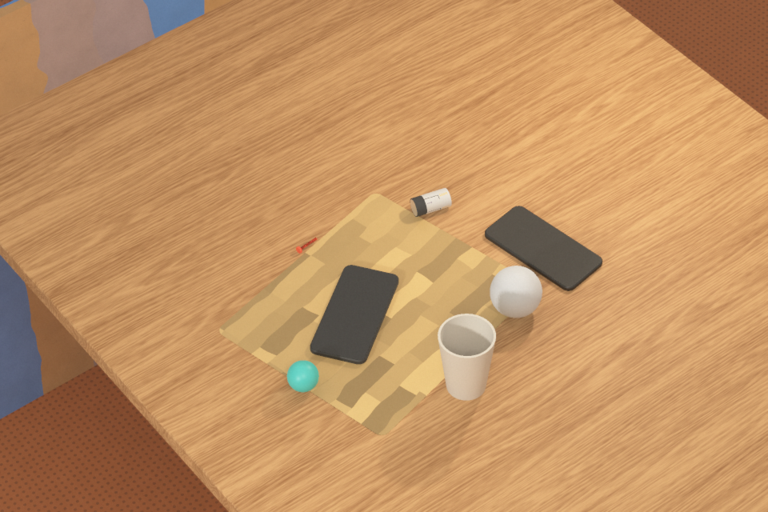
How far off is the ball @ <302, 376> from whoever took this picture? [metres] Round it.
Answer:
2.7 meters
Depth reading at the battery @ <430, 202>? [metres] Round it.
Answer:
2.9 meters
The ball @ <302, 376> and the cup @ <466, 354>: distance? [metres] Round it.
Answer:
0.2 meters
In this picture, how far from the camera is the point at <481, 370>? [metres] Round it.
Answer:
2.7 meters
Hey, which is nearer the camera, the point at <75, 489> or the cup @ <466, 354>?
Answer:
the cup @ <466, 354>
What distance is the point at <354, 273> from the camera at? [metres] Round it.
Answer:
2.8 meters
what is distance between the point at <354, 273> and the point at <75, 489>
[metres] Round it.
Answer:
0.8 meters
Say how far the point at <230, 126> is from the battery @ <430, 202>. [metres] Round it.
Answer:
0.3 meters
